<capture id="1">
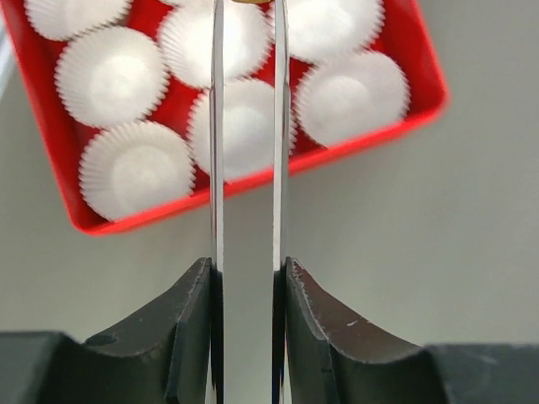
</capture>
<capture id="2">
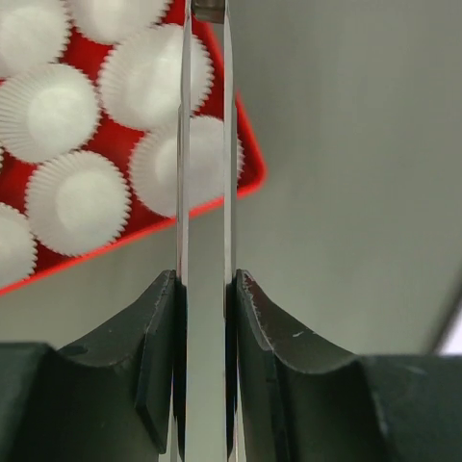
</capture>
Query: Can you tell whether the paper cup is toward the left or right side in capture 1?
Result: Left
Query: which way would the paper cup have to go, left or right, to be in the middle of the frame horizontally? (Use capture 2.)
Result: Right
